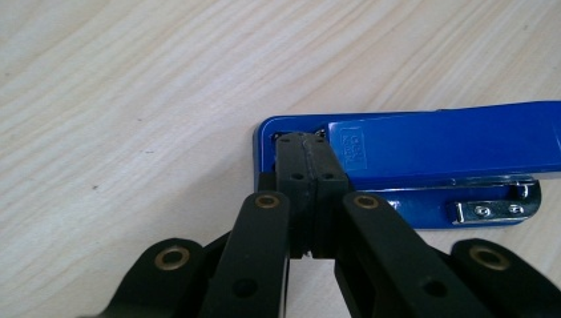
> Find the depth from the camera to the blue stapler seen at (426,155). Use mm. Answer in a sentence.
The blue stapler seen at (426,155) lies at roughly 108 millimetres from the camera.
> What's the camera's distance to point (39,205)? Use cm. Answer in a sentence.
The estimated depth of point (39,205) from the camera is 11.4 centimetres.
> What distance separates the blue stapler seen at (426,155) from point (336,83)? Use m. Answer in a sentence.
The vector from the blue stapler seen at (426,155) to point (336,83) has a length of 0.062 metres.
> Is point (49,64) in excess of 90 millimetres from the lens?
yes
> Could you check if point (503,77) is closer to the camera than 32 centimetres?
yes
